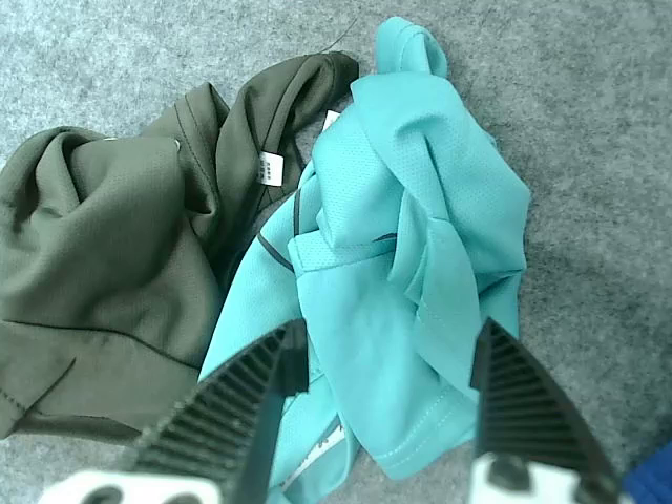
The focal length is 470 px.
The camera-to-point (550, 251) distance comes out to 8.7 inches.
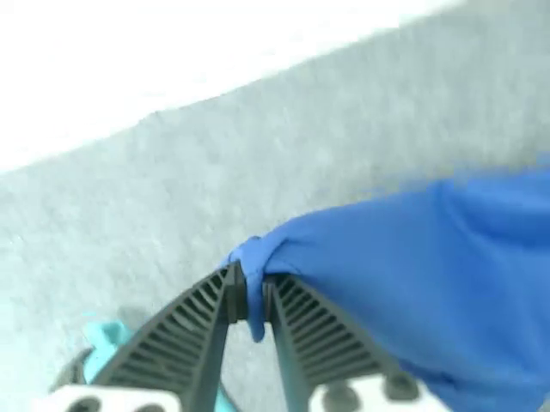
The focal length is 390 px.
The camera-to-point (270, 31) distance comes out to 16.6 inches.
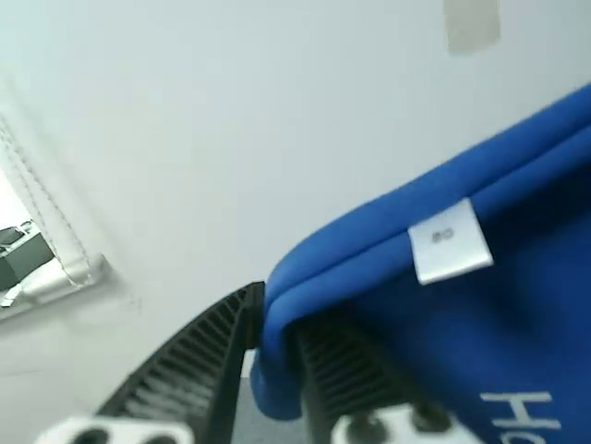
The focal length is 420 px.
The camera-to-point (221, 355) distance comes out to 3.9 inches.
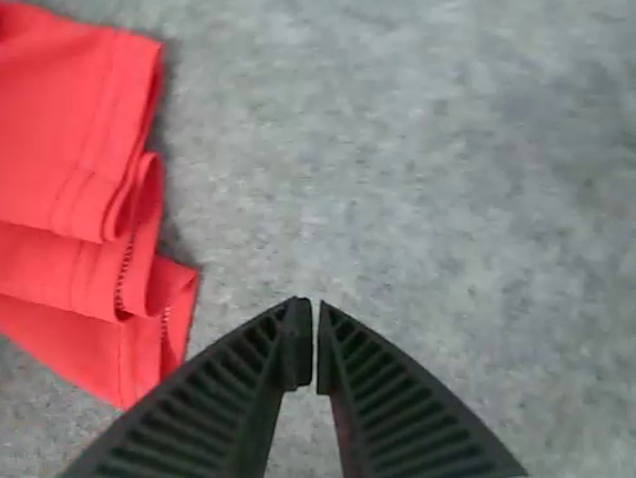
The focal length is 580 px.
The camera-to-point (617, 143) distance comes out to 9.3 inches.
